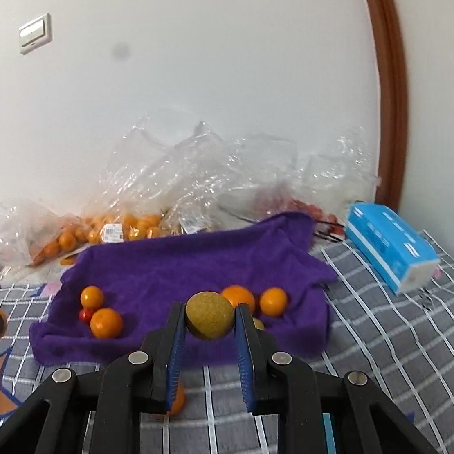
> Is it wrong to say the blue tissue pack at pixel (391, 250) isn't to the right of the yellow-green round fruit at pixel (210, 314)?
yes
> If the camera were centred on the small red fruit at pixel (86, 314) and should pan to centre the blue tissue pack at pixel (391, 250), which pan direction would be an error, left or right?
left
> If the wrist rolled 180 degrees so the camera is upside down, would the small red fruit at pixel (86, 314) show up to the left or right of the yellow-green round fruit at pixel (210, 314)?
right
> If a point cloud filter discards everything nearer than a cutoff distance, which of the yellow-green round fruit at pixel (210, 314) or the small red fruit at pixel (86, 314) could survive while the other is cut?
the small red fruit
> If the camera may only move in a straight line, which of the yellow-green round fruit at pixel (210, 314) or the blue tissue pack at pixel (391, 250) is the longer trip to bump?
the blue tissue pack
